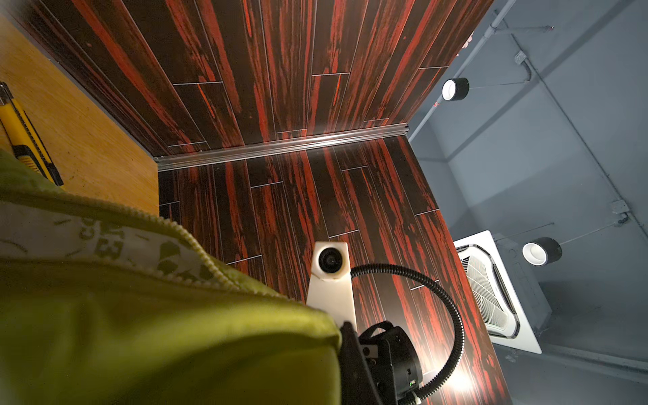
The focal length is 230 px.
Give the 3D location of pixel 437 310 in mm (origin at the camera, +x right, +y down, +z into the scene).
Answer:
(343, 323, 757)

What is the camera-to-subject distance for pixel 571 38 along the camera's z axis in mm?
1975

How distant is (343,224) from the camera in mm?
802

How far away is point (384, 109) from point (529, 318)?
2.207m

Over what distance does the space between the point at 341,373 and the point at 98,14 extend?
24.63 inches

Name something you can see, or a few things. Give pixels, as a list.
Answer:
- yellow utility knife (24,140)

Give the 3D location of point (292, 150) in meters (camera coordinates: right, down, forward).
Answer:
(-0.158, -0.201, 0.869)

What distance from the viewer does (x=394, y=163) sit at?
0.930 m

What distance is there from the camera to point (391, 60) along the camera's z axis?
2.105 feet

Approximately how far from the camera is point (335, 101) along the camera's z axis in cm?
73.5

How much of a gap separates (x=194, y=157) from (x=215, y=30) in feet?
1.427

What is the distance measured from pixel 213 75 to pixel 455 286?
0.933m

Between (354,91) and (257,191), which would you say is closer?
(354,91)

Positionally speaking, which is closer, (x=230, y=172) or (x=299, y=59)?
(x=299, y=59)

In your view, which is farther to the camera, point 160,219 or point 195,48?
point 195,48

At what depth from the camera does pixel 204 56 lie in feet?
1.620

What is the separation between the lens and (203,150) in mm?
777

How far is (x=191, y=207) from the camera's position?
0.738 meters
